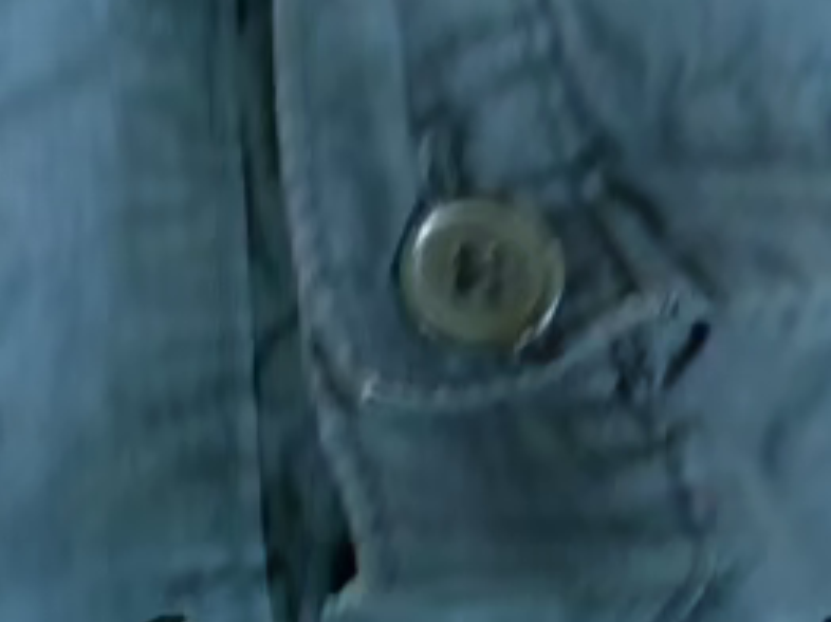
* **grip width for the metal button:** 2 centimetres
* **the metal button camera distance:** 13 centimetres
